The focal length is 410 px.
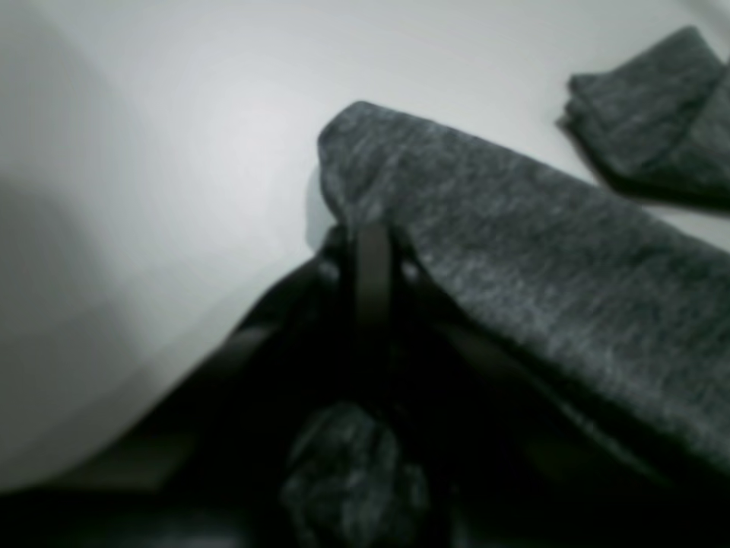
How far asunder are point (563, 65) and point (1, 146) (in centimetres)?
19.5

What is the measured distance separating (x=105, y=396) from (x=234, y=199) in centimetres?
6.7

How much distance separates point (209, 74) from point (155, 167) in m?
0.04

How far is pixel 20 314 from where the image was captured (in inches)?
4.62

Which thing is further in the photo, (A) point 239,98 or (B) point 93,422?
(A) point 239,98

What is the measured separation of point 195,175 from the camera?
0.13m

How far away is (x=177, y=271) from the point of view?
0.400 feet

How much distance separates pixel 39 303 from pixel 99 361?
0.03m

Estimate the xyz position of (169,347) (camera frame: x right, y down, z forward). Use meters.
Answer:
(-0.054, 0.020, 0.114)

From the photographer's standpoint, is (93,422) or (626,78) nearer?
(93,422)

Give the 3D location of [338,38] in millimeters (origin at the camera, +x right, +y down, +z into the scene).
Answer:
(-10, -86, 151)

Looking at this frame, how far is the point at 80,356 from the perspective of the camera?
0.372 ft

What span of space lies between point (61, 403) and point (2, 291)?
0.133 feet

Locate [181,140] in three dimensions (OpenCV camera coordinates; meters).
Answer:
(-0.062, -0.045, 0.138)

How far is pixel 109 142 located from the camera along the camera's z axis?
137 millimetres

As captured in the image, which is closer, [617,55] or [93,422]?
[93,422]

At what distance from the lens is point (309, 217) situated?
0.13m

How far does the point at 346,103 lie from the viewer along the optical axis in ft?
0.47

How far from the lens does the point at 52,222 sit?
0.417 ft

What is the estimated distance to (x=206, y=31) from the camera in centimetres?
15.3

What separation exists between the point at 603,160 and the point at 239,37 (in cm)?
13.4
